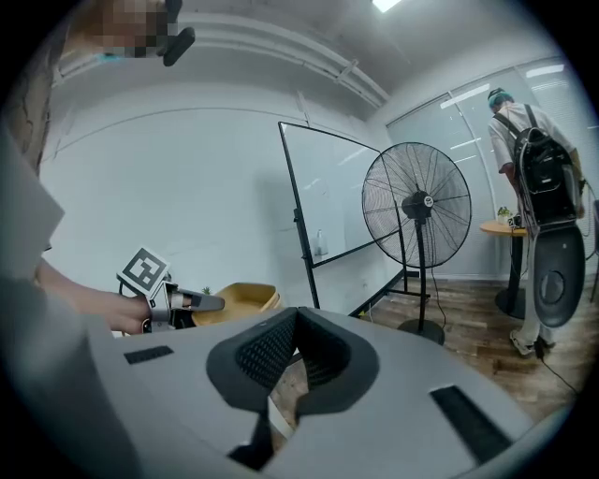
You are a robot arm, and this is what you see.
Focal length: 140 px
closer: pixel <406, 277> or pixel <290, 124>: pixel <290, 124>
the container at <239, 299> distance from lens: 28 centimetres
how much farther pixel <276, 274> is than pixel <194, 271>: 25 centimetres
pixel <236, 127> depth value: 92 centimetres
pixel <297, 151> camera range: 79 centimetres
measured depth of pixel <378, 145>: 189 centimetres
pixel <194, 271> ↔ the container at <239, 299> distance: 67 centimetres
